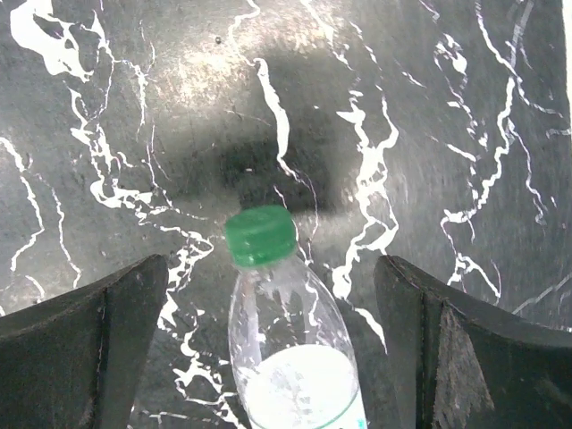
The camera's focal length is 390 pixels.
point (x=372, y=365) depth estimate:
24.7 centimeters.
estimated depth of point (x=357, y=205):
21.1 centimeters.
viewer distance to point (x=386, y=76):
18.9 centimeters.
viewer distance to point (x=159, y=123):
19.3 centimeters.
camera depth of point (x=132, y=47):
18.1 centimeters.
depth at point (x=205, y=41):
18.1 centimeters.
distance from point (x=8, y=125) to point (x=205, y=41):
10.6 centimeters.
